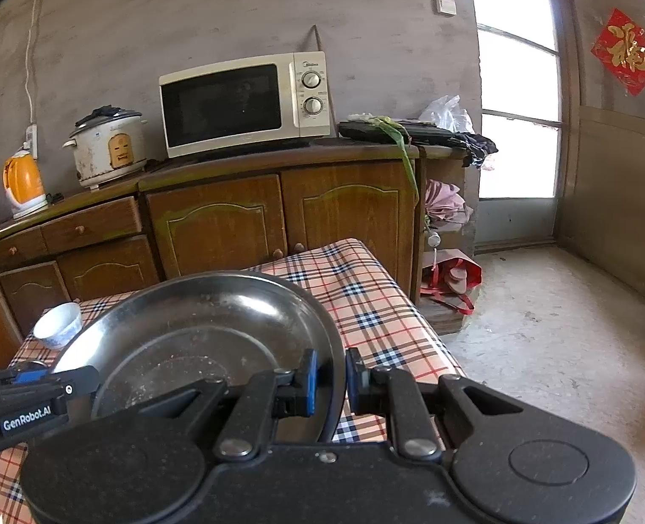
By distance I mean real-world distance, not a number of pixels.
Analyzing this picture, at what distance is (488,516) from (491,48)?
202.4cm

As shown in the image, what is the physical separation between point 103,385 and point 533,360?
1259mm

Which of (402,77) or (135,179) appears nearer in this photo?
(135,179)

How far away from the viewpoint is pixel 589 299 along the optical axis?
3.969ft

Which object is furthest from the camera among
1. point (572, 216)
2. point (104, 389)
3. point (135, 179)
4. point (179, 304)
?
point (572, 216)

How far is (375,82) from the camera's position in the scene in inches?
46.30

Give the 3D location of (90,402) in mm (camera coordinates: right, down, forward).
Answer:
(-153, 88, 149)

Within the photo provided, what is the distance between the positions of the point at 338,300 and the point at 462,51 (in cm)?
136.6

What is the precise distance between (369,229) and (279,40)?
87.8cm

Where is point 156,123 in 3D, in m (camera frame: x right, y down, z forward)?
(-0.691, -0.587, 1.094)

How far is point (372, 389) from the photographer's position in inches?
3.76

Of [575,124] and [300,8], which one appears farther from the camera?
[575,124]

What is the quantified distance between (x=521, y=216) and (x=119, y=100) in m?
2.33

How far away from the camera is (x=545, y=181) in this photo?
172.8cm

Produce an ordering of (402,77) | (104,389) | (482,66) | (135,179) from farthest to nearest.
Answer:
(482,66) > (402,77) > (135,179) > (104,389)

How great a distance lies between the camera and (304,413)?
9.3 cm

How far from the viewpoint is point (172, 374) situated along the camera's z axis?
179mm

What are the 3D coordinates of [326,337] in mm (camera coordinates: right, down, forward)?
(2, 37, 155)

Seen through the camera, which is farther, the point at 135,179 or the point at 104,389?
the point at 135,179

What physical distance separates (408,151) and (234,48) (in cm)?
85.1

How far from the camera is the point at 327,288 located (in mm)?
659

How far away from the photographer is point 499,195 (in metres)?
1.71

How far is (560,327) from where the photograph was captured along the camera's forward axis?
3.528 feet
